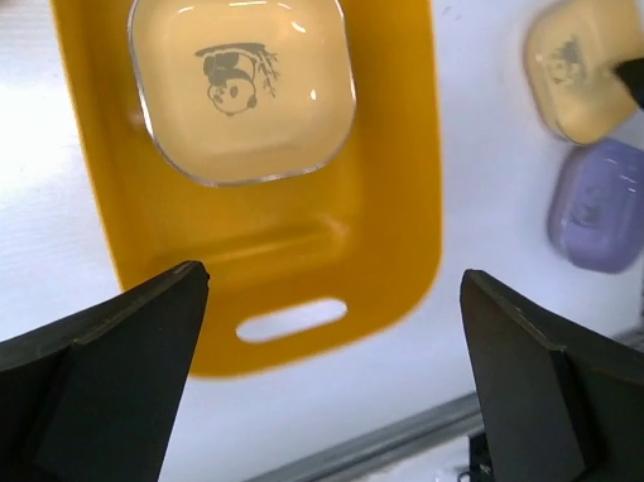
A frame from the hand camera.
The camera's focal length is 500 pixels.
Report the distance the bin seen at (376, 202) lies ahead of the fingertips along the gripper's heading. Use meters.

0.189 m

Which direction and how far sideways to align the fingertips with the bin seen at (376, 202)? Use meters.

0.026 m right

